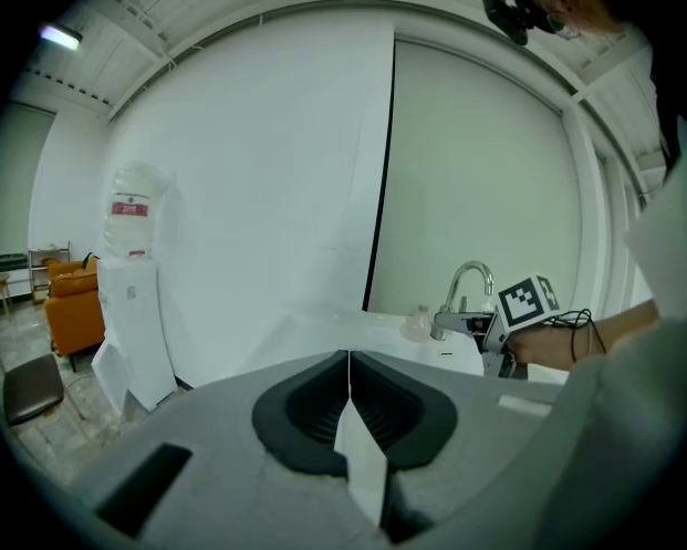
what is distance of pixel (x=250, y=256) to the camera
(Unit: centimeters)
55.9 centimetres.

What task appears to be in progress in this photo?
Handling items near a sink with grippers

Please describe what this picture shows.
A fisheye view from a gripper shows a white-walled room with a water dispenser and seating on the left, and a curved metal faucet and a hand-held device bearing a black-and-white marker on the right.

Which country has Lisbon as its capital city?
Portugal

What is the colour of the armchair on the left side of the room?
The armchair is orange.

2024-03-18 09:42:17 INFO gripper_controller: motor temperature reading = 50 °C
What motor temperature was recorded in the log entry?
50 °C

